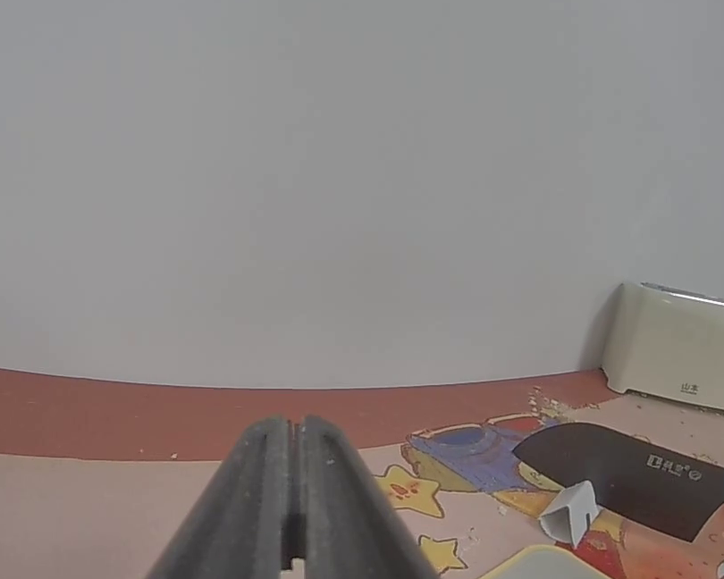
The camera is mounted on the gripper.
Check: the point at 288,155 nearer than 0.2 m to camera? no
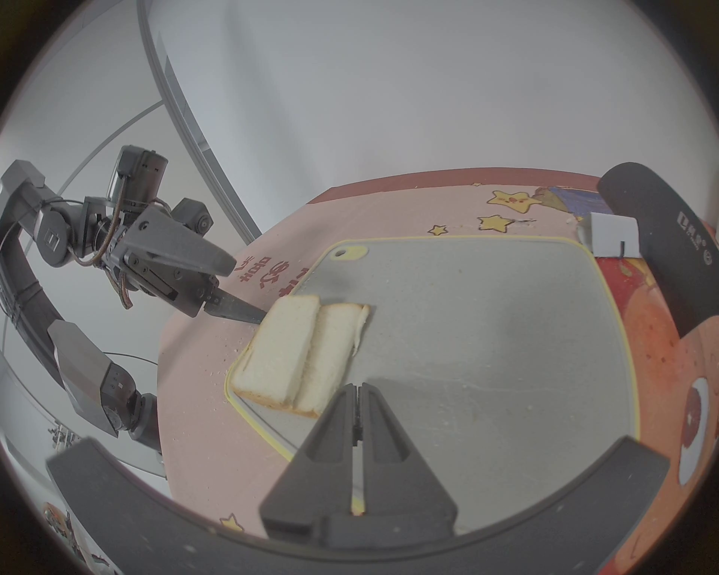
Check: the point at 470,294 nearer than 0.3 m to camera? yes
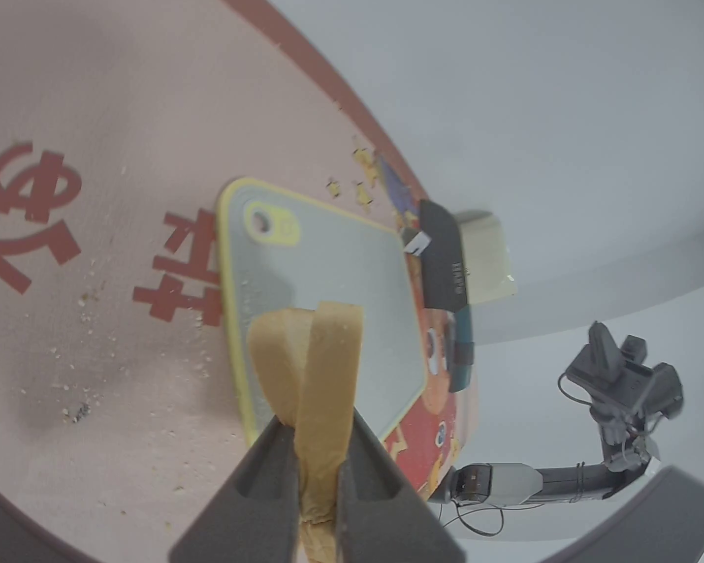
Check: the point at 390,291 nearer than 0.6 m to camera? yes
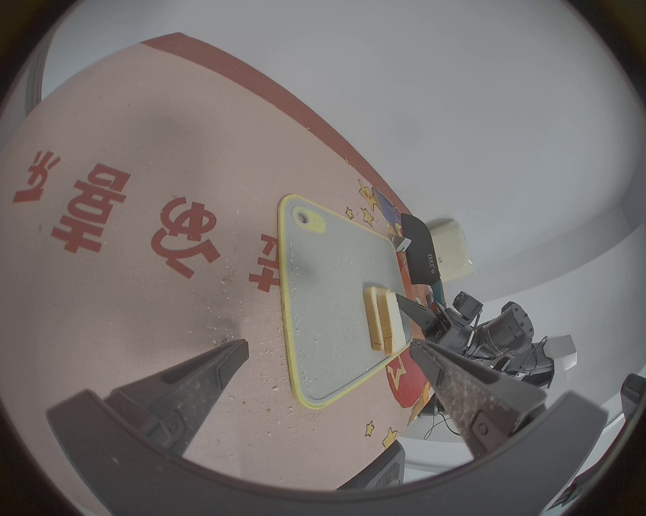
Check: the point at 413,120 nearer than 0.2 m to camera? no
